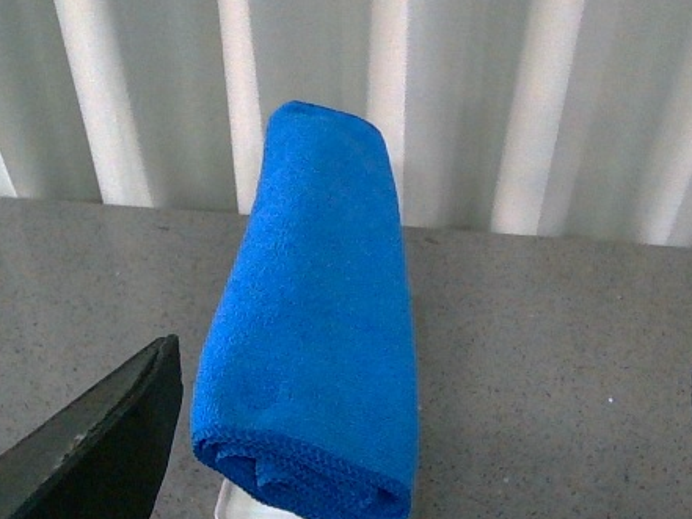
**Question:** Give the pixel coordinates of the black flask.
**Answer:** can't see any black flask

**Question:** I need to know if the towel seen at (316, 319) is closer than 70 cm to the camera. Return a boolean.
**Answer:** true

